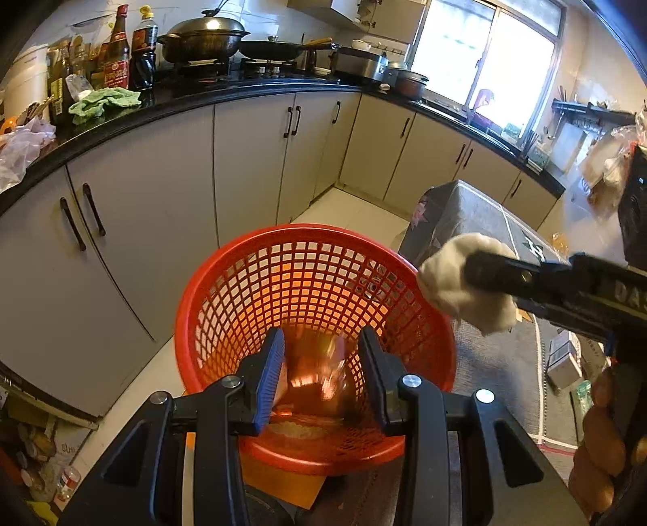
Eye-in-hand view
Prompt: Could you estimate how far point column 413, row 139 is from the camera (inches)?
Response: 50.8 inches

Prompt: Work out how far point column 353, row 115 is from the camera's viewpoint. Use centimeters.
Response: 131.5 centimeters

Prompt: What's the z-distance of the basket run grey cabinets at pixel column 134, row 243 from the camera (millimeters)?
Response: 470 millimeters

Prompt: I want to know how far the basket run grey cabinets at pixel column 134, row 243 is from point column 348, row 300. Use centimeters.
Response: 53.2 centimeters

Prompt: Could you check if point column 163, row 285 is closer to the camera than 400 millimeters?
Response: nope

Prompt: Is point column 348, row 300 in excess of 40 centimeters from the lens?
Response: nope

